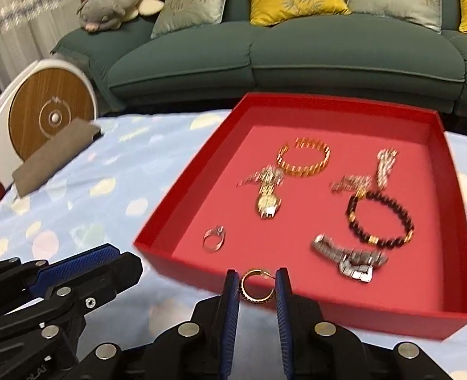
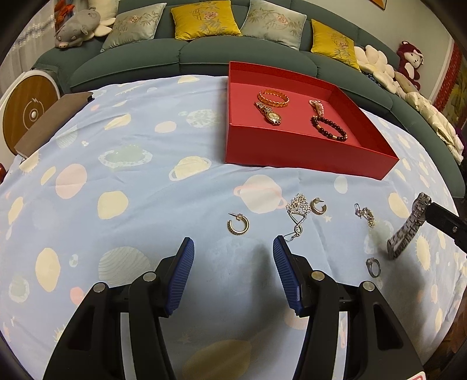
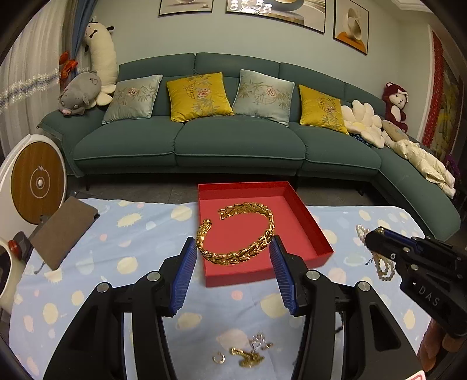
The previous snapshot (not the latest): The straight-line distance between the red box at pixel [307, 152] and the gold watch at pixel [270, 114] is 10.3 centimetres.
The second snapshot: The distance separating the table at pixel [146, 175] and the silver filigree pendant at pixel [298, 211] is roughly 15.3 centimetres.
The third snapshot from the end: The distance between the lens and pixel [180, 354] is 6.5 centimetres.
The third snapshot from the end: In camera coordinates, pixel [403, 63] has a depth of 62.0 centimetres.
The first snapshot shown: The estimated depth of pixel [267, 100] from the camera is 32.7 centimetres.
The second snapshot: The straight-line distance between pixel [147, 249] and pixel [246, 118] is 20.4 centimetres.
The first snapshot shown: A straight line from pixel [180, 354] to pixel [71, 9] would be 177.7 centimetres long.
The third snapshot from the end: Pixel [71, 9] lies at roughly 111.7 centimetres from the camera.
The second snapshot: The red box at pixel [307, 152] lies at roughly 16.9 centimetres from the camera.
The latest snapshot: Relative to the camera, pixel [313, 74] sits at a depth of 121.1 centimetres.
